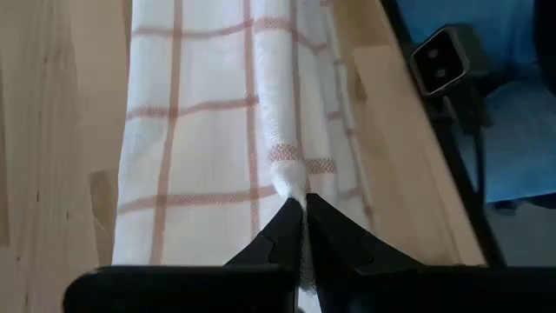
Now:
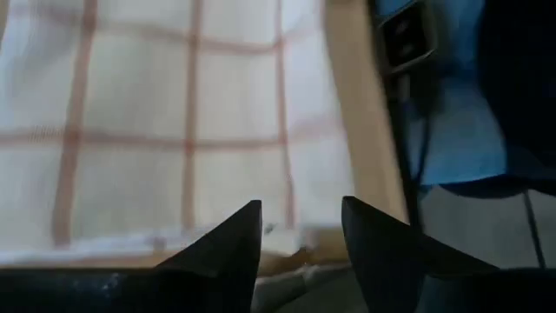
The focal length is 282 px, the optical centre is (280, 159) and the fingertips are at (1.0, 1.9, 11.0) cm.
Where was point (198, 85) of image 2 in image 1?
[257, 140]
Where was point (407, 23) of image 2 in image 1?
[437, 51]
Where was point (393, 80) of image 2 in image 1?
[435, 100]
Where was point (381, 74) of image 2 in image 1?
[421, 96]
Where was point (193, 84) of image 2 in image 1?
[252, 140]
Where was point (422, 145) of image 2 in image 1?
[477, 160]
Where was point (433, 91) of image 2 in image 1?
[477, 106]
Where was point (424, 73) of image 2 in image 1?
[464, 91]
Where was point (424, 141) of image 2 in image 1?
[479, 155]
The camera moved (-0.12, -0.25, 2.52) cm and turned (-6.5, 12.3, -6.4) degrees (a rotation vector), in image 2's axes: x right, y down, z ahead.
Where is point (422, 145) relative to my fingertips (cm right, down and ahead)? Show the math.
In image 1: (477, 160)
Lens distortion: too large to triangulate
Estimated depth ≈ 24.2 cm
Right of the camera = (x − centre x) × depth / focal length = (422 − 280) × 24.2 / 282 = 12.2 cm
Down from the camera = (y − centre y) × depth / focal length = (145 − 159) × 24.2 / 282 = -1.2 cm
From the fingertips = (right, down, depth) − fingertips = (12.2, -1.2, 24.2) − (1.0, 1.9, 11.0) = (11.2, -3.1, 13.2) cm
If I closed now, would that point be between the fingertips? no
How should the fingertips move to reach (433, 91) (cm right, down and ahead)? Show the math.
In image 1: (477, 106)
Lens distortion: too large to triangulate
Estimated depth ≈ 21.4 cm
Right of the camera = (x − centre x) × depth / focal length = (433 − 280) × 21.4 / 282 = 11.6 cm
Down from the camera = (y − centre y) × depth / focal length = (91 − 159) × 21.4 / 282 = -5.2 cm
From the fingertips = (right, down, depth) − fingertips = (11.6, -5.2, 21.4) − (1.0, 1.9, 11.0) = (10.6, -7.1, 10.4) cm
If I closed now, would that point be between the fingertips? no
